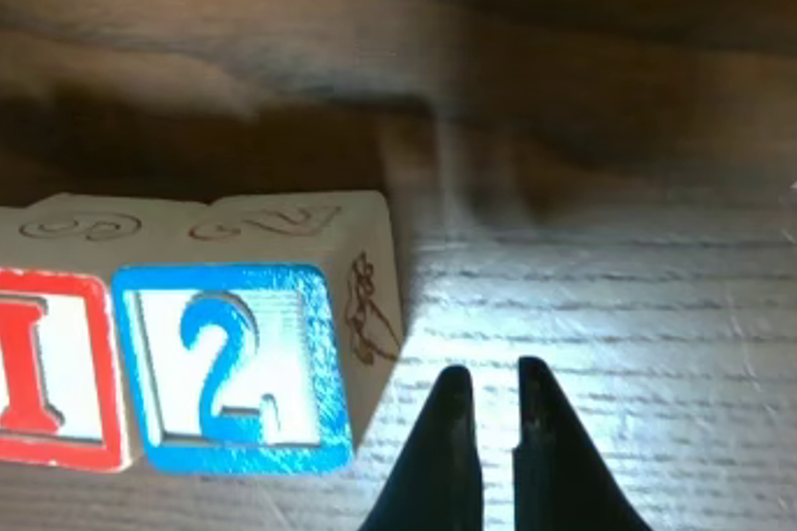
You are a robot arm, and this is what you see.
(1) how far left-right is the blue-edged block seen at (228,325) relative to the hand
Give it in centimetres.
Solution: 3.1 centimetres to the left
